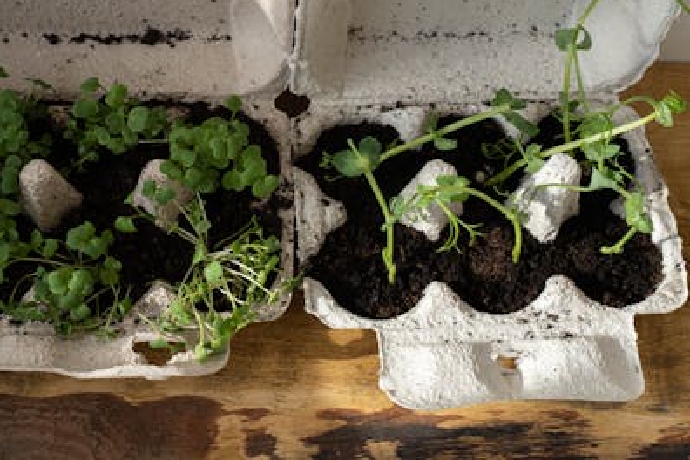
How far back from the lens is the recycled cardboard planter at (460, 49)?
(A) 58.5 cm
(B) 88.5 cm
A
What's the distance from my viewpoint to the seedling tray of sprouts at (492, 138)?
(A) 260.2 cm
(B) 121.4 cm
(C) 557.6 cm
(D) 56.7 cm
D
